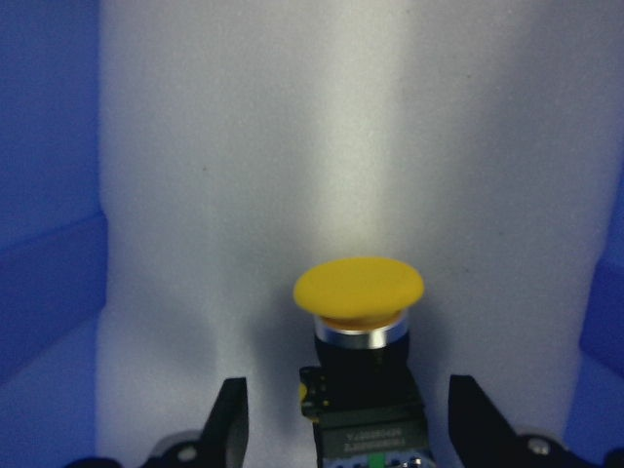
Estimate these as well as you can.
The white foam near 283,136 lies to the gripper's left.
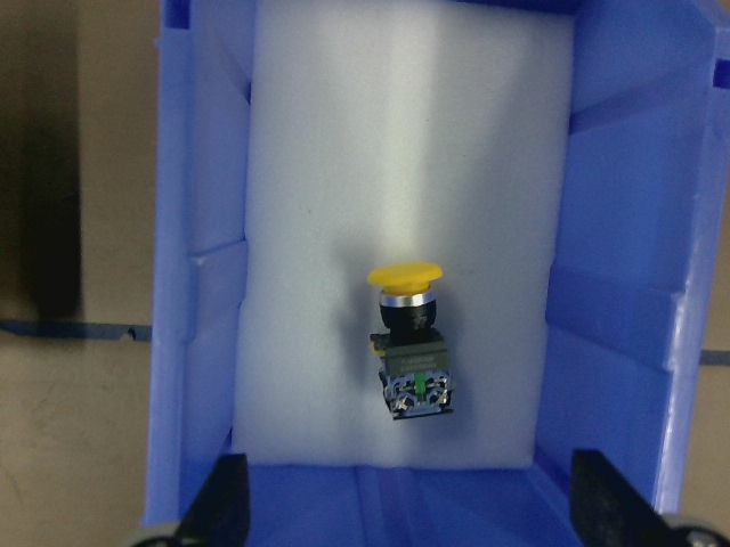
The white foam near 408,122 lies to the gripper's right.
